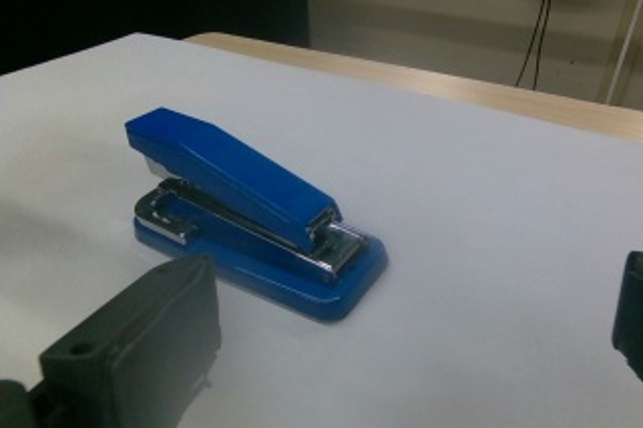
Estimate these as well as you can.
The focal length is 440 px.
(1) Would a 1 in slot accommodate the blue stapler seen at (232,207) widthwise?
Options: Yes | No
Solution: No
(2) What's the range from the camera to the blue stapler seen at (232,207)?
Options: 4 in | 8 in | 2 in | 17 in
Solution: 8 in
